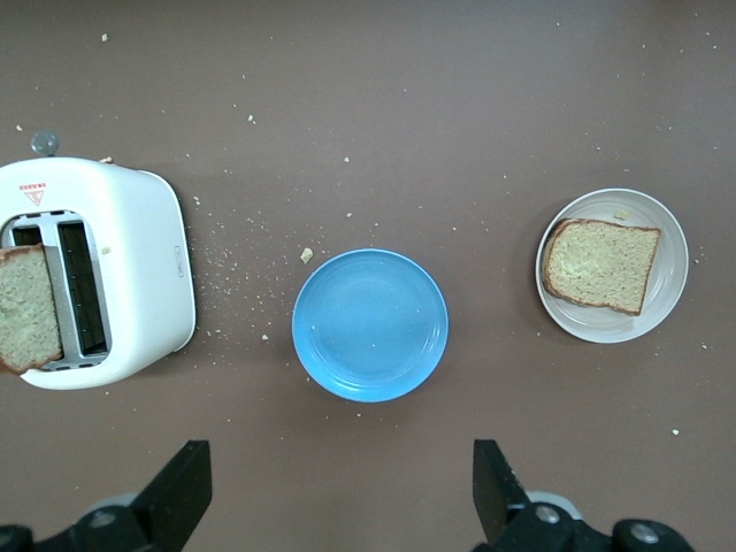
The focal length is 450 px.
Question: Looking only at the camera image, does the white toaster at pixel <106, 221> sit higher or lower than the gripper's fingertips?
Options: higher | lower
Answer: higher

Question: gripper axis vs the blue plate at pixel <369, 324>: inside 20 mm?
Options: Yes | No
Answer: No

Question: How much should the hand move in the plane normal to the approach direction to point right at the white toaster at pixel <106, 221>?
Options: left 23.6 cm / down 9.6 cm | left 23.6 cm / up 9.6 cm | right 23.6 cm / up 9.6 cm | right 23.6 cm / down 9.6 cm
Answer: left 23.6 cm / up 9.6 cm

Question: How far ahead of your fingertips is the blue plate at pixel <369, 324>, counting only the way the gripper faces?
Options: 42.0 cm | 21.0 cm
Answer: 42.0 cm

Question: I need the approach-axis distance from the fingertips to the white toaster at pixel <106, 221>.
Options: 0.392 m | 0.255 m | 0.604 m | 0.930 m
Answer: 0.255 m

